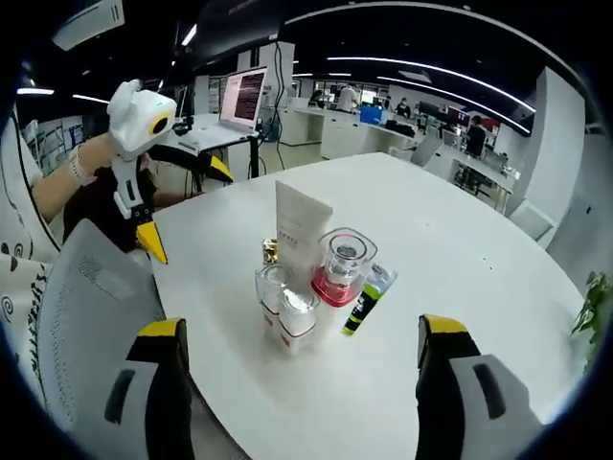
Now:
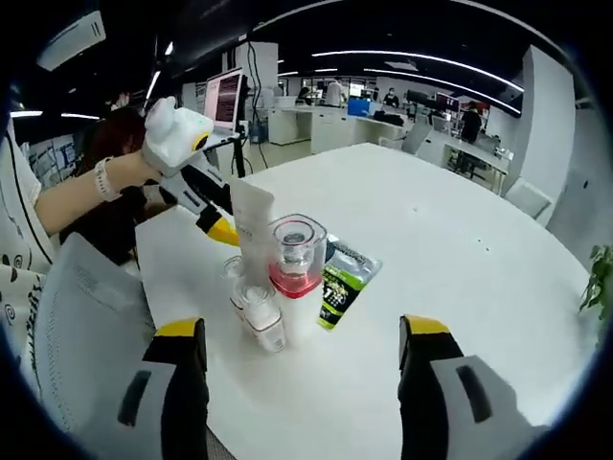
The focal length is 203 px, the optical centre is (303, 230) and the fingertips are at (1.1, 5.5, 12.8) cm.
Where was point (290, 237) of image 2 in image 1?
[345, 250]
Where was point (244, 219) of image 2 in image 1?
[288, 225]
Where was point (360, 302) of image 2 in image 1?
[377, 311]
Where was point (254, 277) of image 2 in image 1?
[296, 284]
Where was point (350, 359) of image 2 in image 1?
[367, 365]
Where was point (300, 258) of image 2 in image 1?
[347, 270]
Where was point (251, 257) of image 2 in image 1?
[293, 264]
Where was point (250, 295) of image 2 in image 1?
[294, 303]
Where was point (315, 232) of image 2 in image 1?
[367, 248]
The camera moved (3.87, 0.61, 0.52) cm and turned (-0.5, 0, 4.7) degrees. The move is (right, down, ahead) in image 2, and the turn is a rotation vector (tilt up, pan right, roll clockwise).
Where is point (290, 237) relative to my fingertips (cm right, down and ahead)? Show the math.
In image 1: (345, 250)
Lens distortion: small
Without the rotation = (345, 250) rotated by (0.5, 0, -4.7) degrees = (346, 245)
Parallax in x = 346 − 290 = 56 px
Pixels from centre = 346 − 303 = 43 px
Depth = (focal length × move right − pixels from centre × move ahead) ÷ parallax = (203 × 3.87 − 43 × 0.52) ÷ 56 = (785.61 − 22.36) ÷ 56 = 763.25 ÷ 56 = 13.6 cm
Right of the camera = (x − centre x) × depth ÷ focal length = (290 − 303) × 13.6 ÷ 203 = -0.9 cm
Down from the camera = (y − centre y) × depth ÷ focal length = (237 − 230) × 13.6 ÷ 203 = 0.5 cm
Offset = (right, down, depth) − fingertips = (-0.9, 0.5, 13.6) − (1.1, 5.5, 12.8) = (-2.0, -5.0, 0.8) cm
If I closed now, would that point be between the fingertips? no
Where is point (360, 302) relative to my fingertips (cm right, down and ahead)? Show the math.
In image 1: (377, 311)
Lens distortion: too large to triangulate
Depth by eye ≈ 27.2 cm
Right of the camera ≈ 8.2 cm
Down from the camera ≈ 10.4 cm
Offset = (right, down, depth) − fingertips = (8.2, 10.4, 27.2) − (1.1, 5.5, 12.8) = (7.1, 4.9, 14.4) cm
If I closed now, would that point be between the fingertips? no
